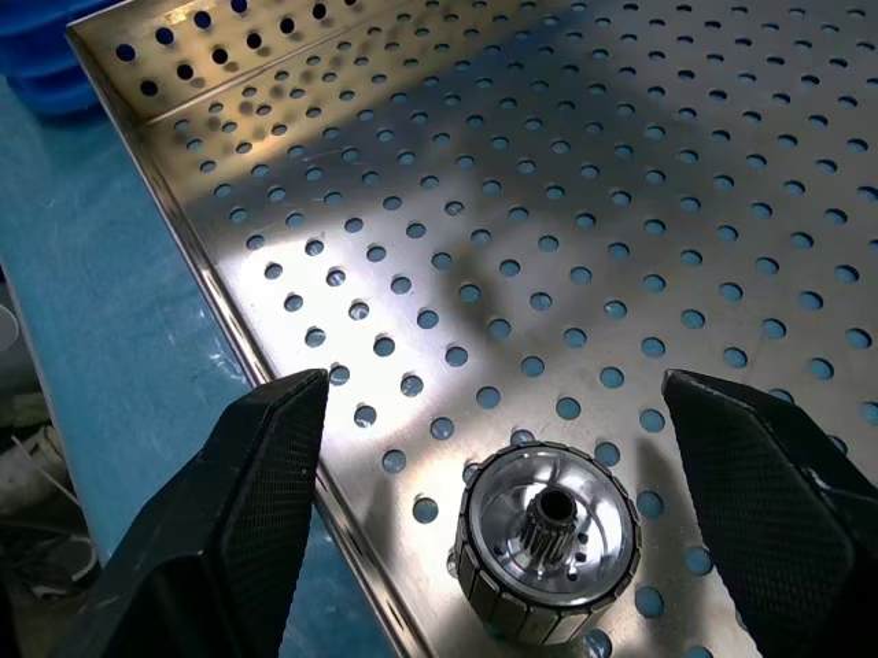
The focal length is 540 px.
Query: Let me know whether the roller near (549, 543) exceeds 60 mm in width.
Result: No.
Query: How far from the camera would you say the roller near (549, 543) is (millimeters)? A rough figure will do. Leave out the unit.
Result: 95
